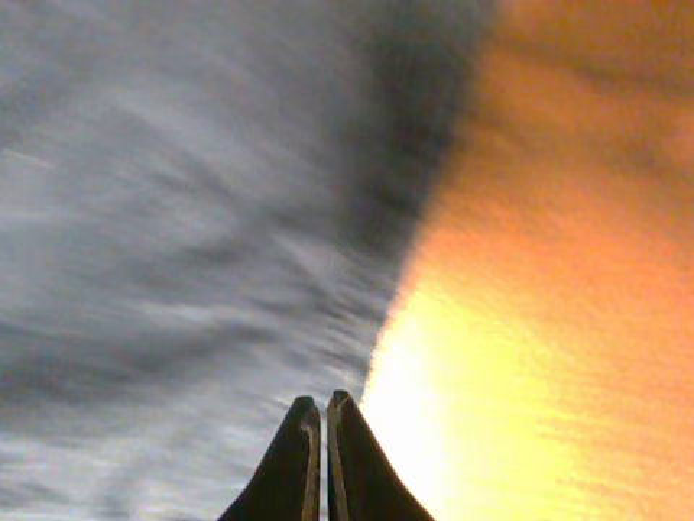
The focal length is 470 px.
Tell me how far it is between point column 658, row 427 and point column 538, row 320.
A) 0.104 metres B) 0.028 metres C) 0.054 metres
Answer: C)
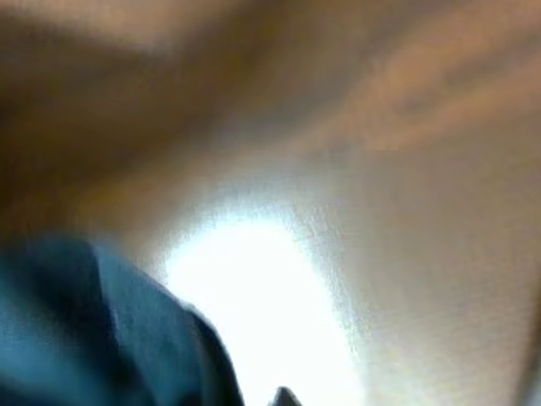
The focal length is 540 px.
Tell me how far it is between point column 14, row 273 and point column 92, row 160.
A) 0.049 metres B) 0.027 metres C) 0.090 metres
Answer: A)
